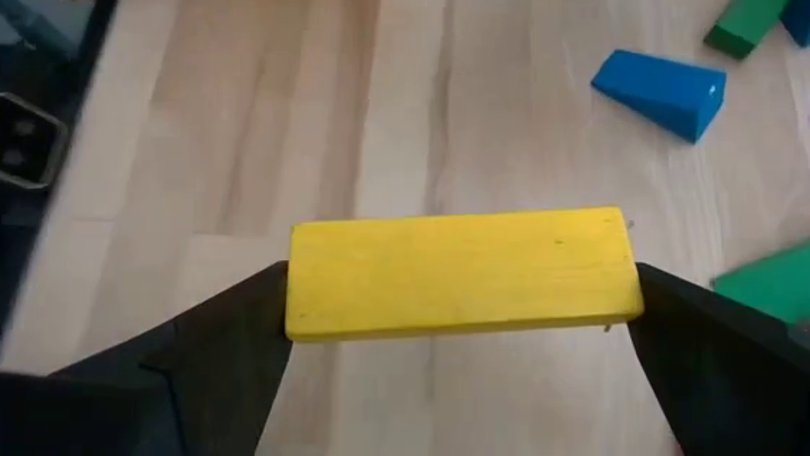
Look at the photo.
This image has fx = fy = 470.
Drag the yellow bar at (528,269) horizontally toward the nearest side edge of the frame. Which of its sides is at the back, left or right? Left.
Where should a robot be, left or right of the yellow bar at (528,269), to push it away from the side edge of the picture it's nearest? Right.
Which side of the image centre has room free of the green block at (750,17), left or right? Left.
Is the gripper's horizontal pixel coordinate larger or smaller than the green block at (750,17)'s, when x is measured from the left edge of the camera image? Smaller.
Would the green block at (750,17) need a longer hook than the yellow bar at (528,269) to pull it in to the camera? Yes.
